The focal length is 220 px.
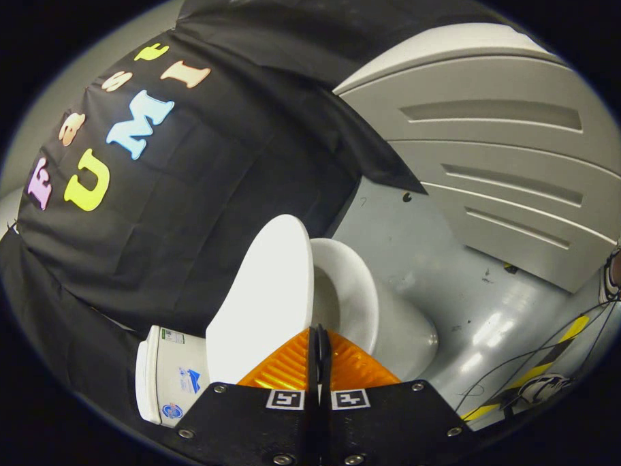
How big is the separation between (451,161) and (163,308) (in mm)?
1293

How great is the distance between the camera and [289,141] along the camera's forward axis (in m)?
1.039

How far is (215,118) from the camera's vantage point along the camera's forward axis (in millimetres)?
874

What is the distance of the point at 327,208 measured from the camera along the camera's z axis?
1186mm

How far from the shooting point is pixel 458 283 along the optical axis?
1.714ft

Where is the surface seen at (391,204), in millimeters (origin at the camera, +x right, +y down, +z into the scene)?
(333, -137, 879)

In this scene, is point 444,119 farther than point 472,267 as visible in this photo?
No

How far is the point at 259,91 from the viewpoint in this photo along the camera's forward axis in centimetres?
91.5

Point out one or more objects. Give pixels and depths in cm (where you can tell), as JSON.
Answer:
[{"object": "grey floor", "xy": [459, 284], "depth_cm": 51.6}, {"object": "white tank", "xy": [170, 379], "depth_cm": 28.4}, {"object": "white toilet lid", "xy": [262, 304]}, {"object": "bowl", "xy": [357, 304]}, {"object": "grey ribbed panel", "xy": [494, 161], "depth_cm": 18.8}]

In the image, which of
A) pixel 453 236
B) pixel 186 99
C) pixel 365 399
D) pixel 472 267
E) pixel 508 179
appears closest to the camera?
pixel 365 399

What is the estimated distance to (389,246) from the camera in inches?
31.16

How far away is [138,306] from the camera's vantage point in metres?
0.840

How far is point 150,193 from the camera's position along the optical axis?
0.842m

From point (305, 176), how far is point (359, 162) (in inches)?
11.58

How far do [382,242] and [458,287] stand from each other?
0.371 meters

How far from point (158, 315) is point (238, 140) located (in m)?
1.092

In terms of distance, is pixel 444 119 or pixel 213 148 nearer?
pixel 444 119

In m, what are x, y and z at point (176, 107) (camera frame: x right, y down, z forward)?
(-0.673, -0.710, 0.784)
